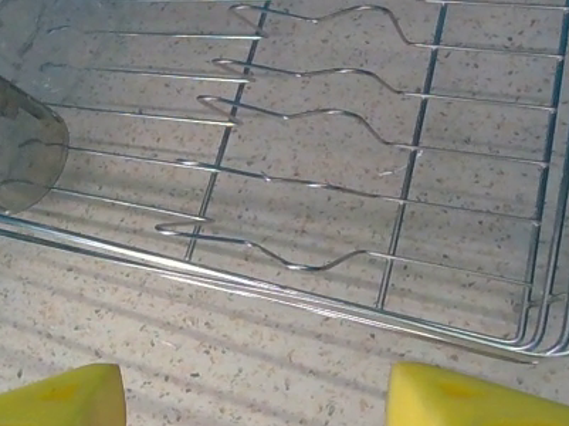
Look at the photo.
- In this image, how far are the gripper's fingertips from the dish rack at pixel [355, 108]?
- 26.7 centimetres
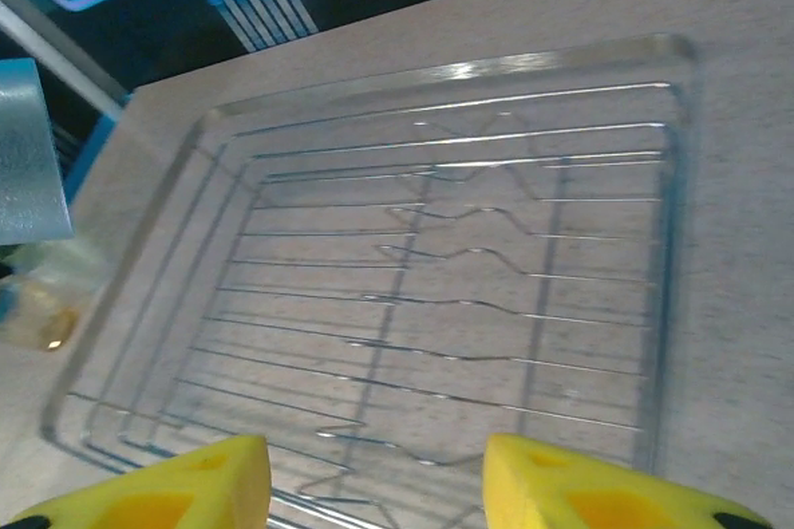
- In this image, how far are the gripper's fingertips from the dish rack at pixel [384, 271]?
- 35.4 centimetres
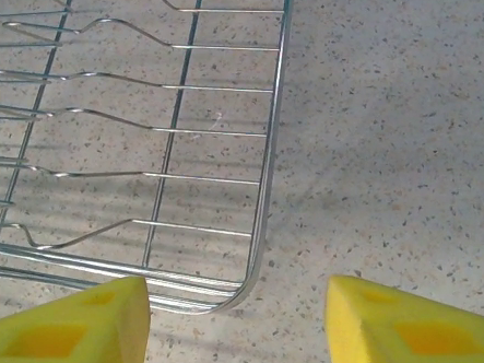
- In this image, how far are the gripper's fingertips from the dish rack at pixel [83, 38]?
- 31.1 centimetres
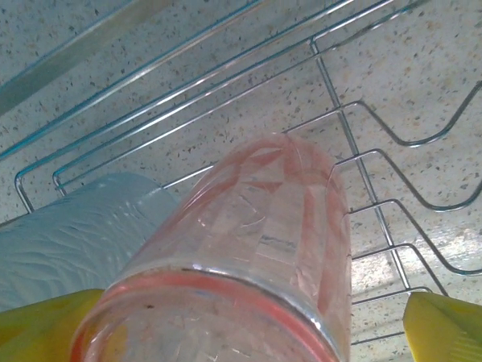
- In this image, how far are the gripper's fingertips from the dish rack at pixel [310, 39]?
- 16.7 centimetres
